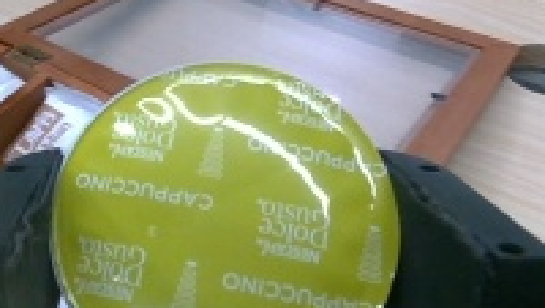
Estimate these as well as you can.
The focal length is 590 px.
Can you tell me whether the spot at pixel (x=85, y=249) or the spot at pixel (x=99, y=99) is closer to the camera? the spot at pixel (x=85, y=249)
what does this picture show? a green nescafé dolce gusto cappuccino capsule is held between dark gripper fingers, with a wooden box with a clear lid behind it.
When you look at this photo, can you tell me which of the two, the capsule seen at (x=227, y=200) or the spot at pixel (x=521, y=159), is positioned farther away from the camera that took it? the spot at pixel (x=521, y=159)
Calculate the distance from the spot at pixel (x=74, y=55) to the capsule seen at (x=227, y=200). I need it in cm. 27.0 cm
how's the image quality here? a bit soft and low-res, with bright glare on the shiny lid
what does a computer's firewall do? it filters network traffic to block unwanted connections.
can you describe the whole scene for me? a shiny yellow-green coffee capsule lid, printed with upside-down nescafé dolce gusto and cappuccino text, fills much of the view between two dark gripper fingers. behind it is an open wooden box with a clear panel in its lid, and a packet with printed lettering is partly visible at the left. it all seems to be on a light wood-look surface.
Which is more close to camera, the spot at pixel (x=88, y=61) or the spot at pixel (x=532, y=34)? the spot at pixel (x=88, y=61)
